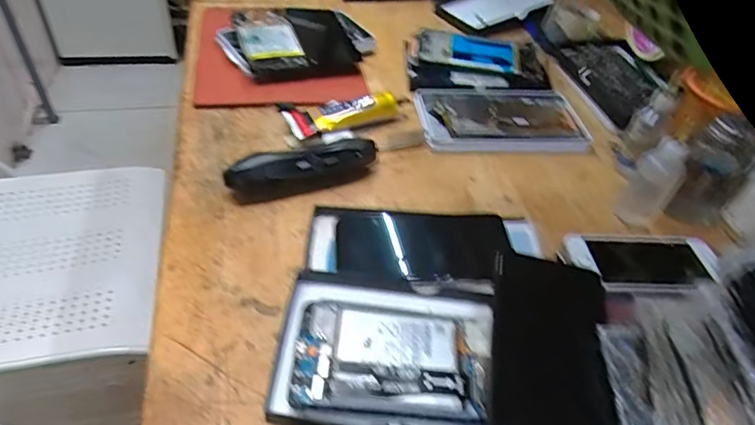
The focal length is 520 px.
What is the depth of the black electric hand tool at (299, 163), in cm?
46.9
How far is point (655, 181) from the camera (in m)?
0.45
